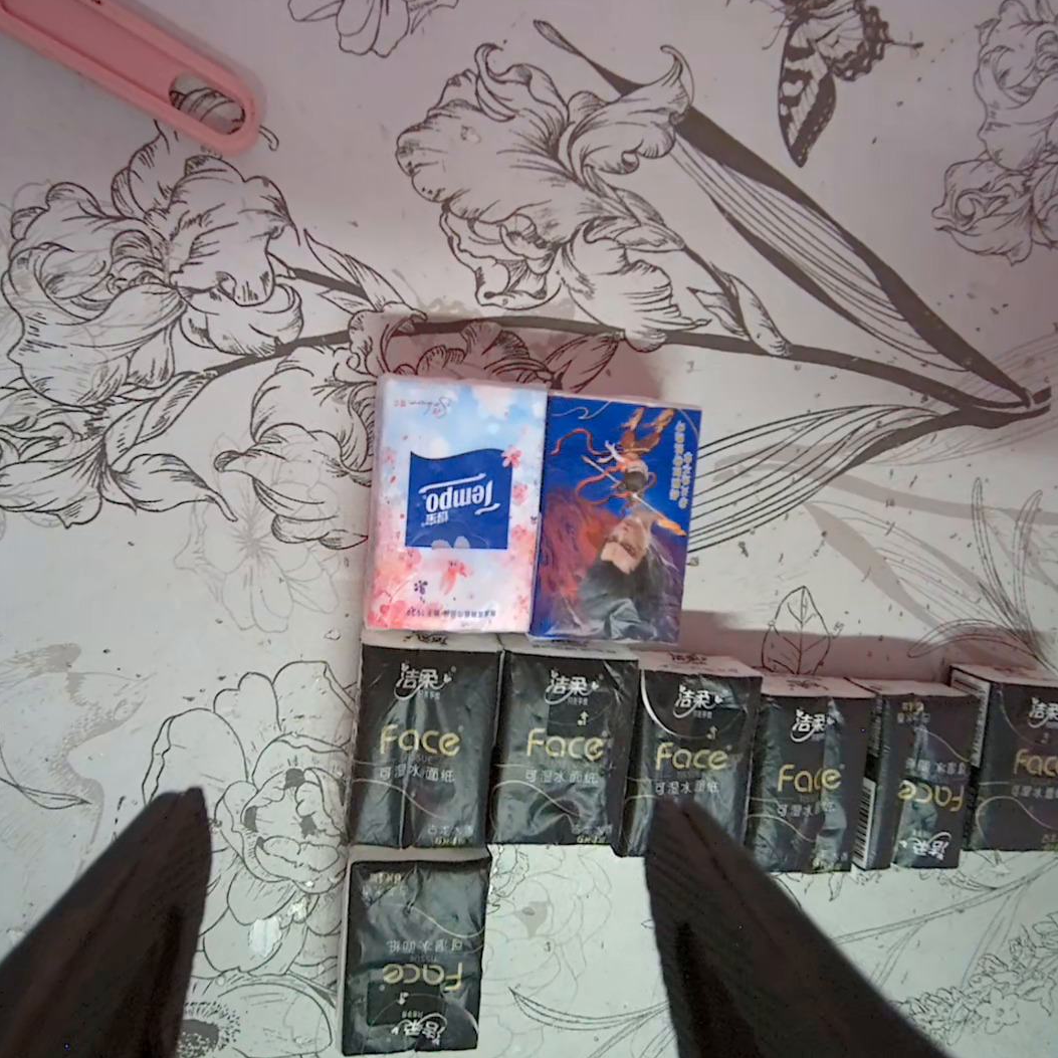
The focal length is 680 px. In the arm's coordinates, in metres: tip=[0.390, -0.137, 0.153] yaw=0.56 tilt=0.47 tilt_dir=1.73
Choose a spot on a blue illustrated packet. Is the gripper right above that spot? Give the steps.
Blue illustrated packet: pixel (617, 521)
Spot straight below the gripper: (365, 615)
Offset right in the picture ≈ 0.081 m
Offset up in the picture ≈ 0.025 m
Picture right, in the arm's axes = (cos(yaw), sin(yaw)) = (cos(0.56), sin(0.56)) = (0.847, 0.531)
Picture up, in the arm's axes = (-sin(yaw), cos(yaw)) = (-0.531, 0.847)
Move = offset right × picture right + offset up × picture up = 0.081 × (0.847, 0.531) + 0.025 × (-0.531, 0.847) = (0.055, 0.064) m
Goal = tip + move = (0.390, -0.137) + (0.055, 0.064) = (0.445, -0.073) m
Distance to move = √(0.055² + 0.064²) = 0.084 m
Lined up (within 0.02 m)? 0.084 ≥ 0.02, so no
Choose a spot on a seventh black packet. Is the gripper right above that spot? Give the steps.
Seventh black packet: pixel (411, 948)
Spot straight below the gripper: (365, 615)
Offset right in the picture ≈ 0.015 m
Offset up in the picture ≈ -0.108 m
Picture right, in the arm's axes = (cos(yaw), sin(yaw)) = (cos(0.56), sin(0.56)) = (0.847, 0.531)
Picture up, in the arm's axes = (-sin(yaw), cos(yaw)) = (-0.531, 0.847)
Move = offset right × picture right + offset up × picture up = 0.015 × (0.847, 0.531) + (-0.108) × (-0.531, 0.847) = (0.070, -0.084) m
Goal = tip + move = (0.390, -0.137) + (0.070, -0.084) = (0.460, -0.221) m
Distance to move = √(0.070² + (-0.084)²) = 0.109 m
Lined up (within 0.02 m)? 0.109 ≥ 0.02, so no
